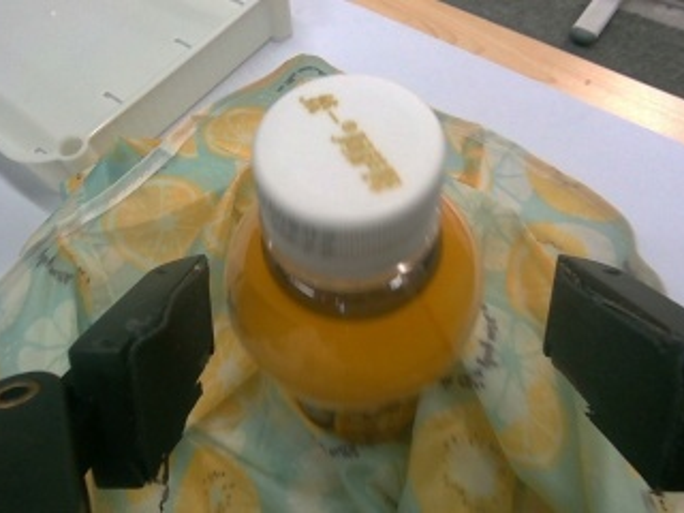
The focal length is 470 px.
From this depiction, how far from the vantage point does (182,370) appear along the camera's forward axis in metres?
0.079

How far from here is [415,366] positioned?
0.329ft

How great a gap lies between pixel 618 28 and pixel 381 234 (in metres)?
1.520

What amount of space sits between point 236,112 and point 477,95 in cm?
15.9

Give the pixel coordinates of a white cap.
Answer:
(349,161)

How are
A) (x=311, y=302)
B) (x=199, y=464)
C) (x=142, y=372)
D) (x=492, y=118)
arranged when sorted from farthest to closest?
(x=492, y=118), (x=199, y=464), (x=311, y=302), (x=142, y=372)

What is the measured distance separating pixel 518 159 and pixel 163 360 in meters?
0.183

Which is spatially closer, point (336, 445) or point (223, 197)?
point (336, 445)

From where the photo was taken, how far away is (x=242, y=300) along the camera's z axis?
0.090 m

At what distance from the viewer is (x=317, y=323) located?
9.8 cm

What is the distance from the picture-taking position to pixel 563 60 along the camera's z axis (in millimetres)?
337

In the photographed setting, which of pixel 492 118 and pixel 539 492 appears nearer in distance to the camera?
pixel 539 492

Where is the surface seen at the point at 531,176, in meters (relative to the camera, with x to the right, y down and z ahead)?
(0.084, -0.036, 0.206)

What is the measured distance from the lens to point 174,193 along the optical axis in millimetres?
212

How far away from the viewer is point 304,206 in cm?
7.5

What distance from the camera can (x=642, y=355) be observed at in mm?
70

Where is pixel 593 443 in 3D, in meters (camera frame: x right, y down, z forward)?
(0.076, 0.057, 0.141)

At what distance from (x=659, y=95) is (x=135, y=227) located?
348 millimetres
